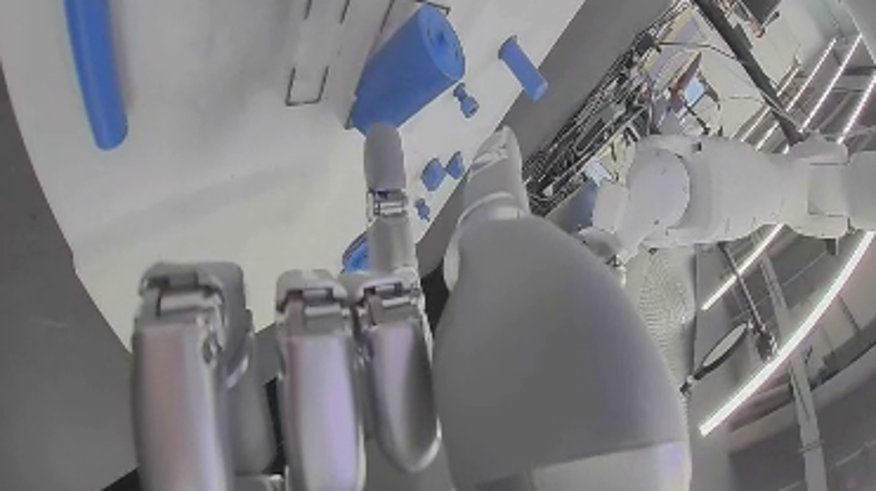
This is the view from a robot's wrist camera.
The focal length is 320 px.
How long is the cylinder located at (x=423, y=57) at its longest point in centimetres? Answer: about 6.8 cm
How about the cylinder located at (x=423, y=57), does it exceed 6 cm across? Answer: nope
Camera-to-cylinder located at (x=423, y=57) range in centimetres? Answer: about 13.3 cm
